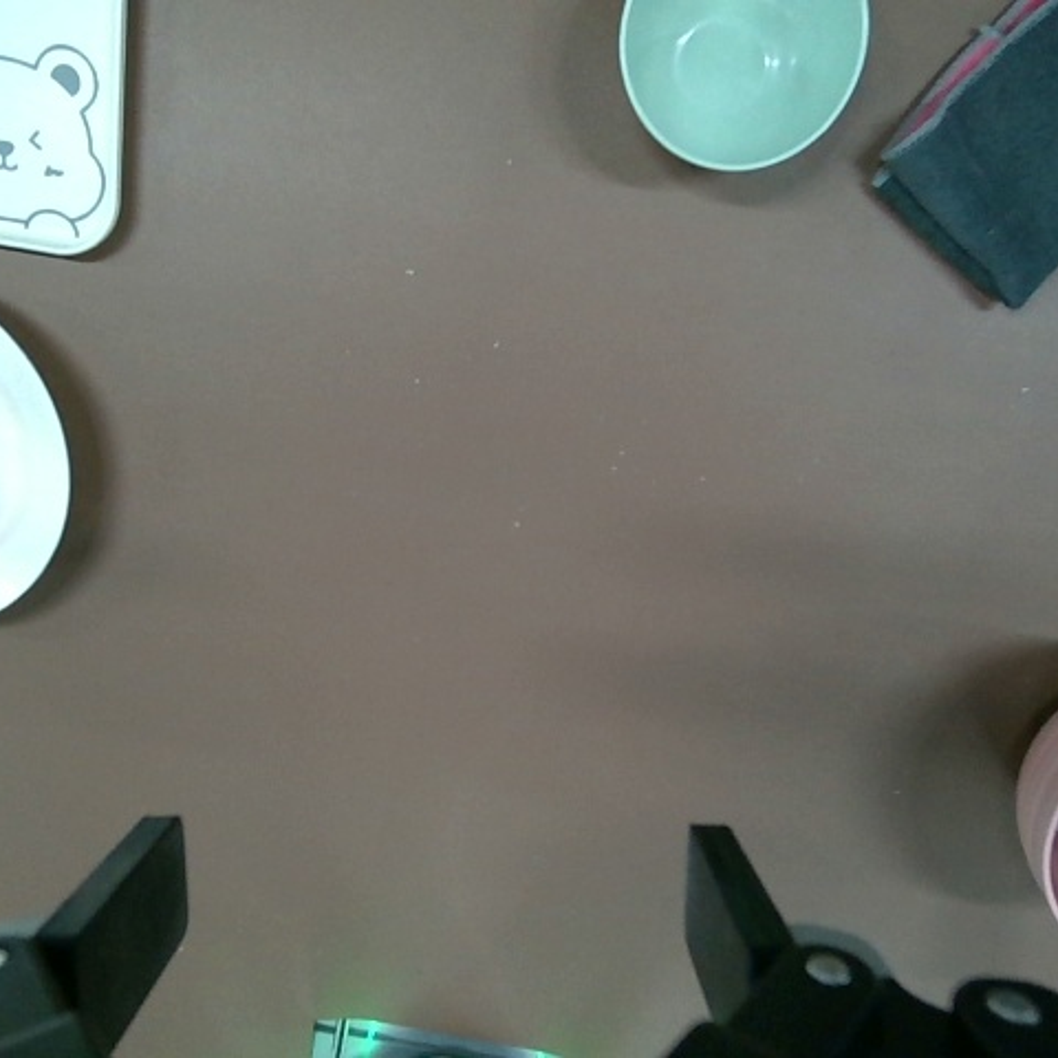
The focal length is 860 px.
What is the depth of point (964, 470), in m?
0.52
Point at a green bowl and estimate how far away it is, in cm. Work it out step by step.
Pixel: (737, 82)
Edges: (627, 84), (856, 84)
Apparent size = 856 − 627 = 229 px
Physical size ≈ 11.3 cm
Depth = focal length × physical size ÷ apparent size = 860 × 11.3 ÷ 229 = 42.4 cm
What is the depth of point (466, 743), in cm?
58.1
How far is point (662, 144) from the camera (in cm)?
47.4
